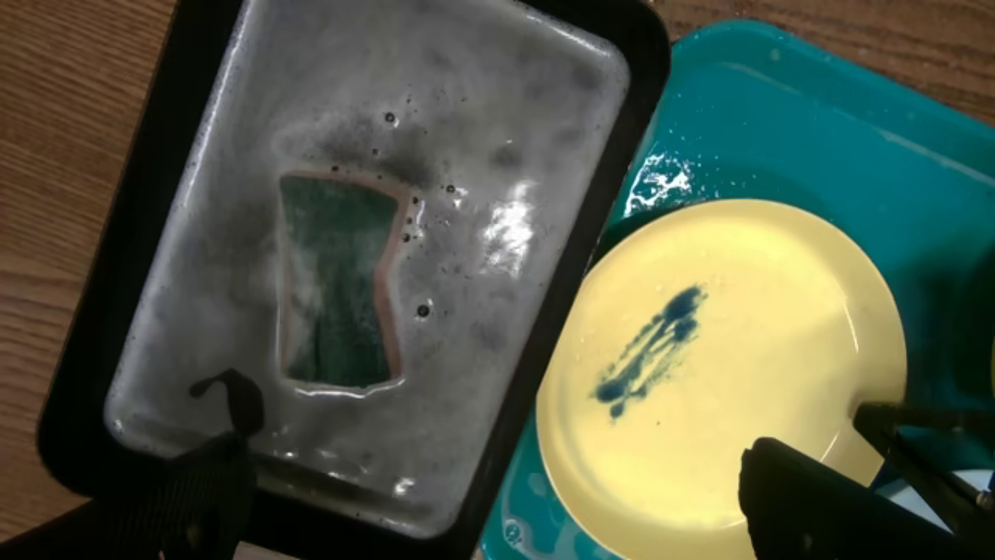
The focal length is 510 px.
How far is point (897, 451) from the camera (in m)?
0.248
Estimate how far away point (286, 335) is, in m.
0.238
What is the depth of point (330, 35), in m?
0.230
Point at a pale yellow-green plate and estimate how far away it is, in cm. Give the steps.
Pixel: (731, 344)
Edges: (552, 482), (880, 277)
Size in the image = √((880 − 552)² + (482 − 277)²) = 387 px
Actual size ≈ 19.4 cm
Distance from the camera = focal length × actual size ÷ size in the image = 510 × 19.4 ÷ 387 = 25.6 cm
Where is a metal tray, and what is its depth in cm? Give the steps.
Pixel: (485, 95)
Edges: (126, 170), (565, 315)
Size in the image = √((565 − 126)² + (315 − 170)²) = 462 px
Actual size ≈ 20.2 cm
Distance from the camera = focal length × actual size ÷ size in the image = 510 × 20.2 ÷ 462 = 22.3 cm
